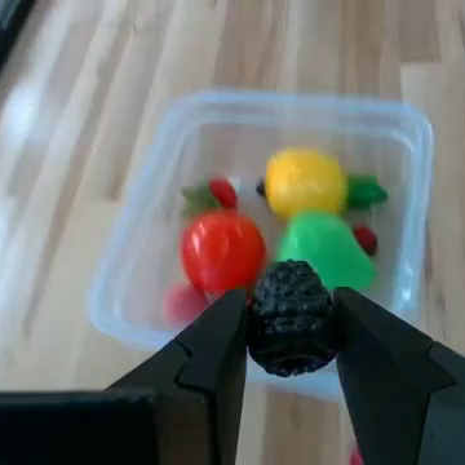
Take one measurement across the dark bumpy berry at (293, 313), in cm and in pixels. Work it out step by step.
True size ≈ 2.8 cm
Edge pixels: (293, 261), (293, 375)
Size in the image = 375 - 261 = 114 px
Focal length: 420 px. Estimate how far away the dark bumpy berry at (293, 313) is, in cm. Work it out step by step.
Depth = focal length × true size / size in the image = 420 × 2.8 / 114 = 10.3 cm
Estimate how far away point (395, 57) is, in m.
0.358
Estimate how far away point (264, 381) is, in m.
0.258
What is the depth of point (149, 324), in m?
0.291
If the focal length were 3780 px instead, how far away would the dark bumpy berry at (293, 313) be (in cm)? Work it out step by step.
Depth = focal length × true size / size in the image = 3780 × 2.8 / 114 = 92.8 cm
